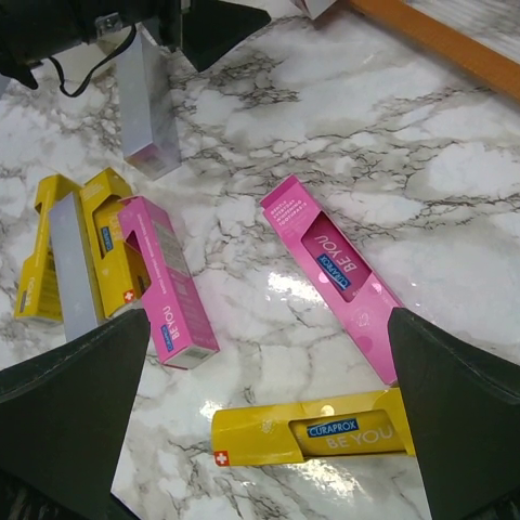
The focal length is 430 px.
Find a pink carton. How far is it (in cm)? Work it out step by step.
Position in the image: (347, 282)
Opposite edges: (320, 295), (365, 262)
Size in pixels = √((365 - 320)² + (295 - 262)²) = 56 px
True size ≈ 3.8 cm
Distance = focal length · true size / size in pixels = 430 · 3.8 / 56 = 29.2 cm
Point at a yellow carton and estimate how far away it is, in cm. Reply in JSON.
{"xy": [361, 423], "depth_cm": 25.0}
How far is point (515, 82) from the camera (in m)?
0.280
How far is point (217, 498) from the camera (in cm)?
30.6
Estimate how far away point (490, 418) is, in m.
0.076
